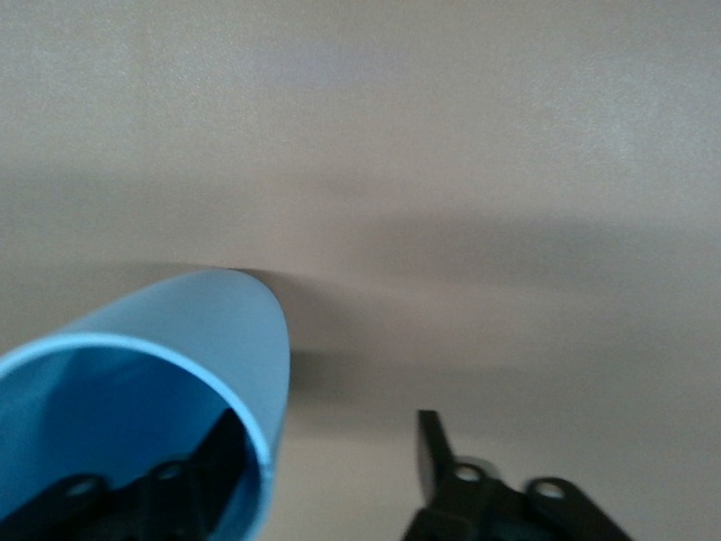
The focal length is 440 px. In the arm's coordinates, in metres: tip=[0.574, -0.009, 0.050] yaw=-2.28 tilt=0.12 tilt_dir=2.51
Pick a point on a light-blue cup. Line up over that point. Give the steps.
Light-blue cup: pixel (114, 395)
Where the gripper would land: (339, 368)
Offset right in the picture ≈ -0.083 m
Offset up in the picture ≈ 0.014 m, after correcting for the viewing angle (in raw pixels, the point is below the landing spot)
Picture right, in the arm's axes = (cos(yaw), sin(yaw)) = (cos(-2.28), sin(-2.28)) = (-0.651, -0.759)
Picture up, in the arm's axes = (-sin(yaw), cos(yaw)) = (0.759, -0.651)
Move = offset right × picture right + offset up × picture up = -0.083 × (-0.651, -0.759) + 0.014 × (0.759, -0.651) = (0.065, 0.054) m
New position = tip + move = (0.574, -0.009) + (0.065, 0.054) = (0.639, 0.045) m
Length of the move = √(0.065² + 0.054²) = 0.085 m
Lined up before the move (within 0.02 m)? 0.085 ≥ 0.02, so no
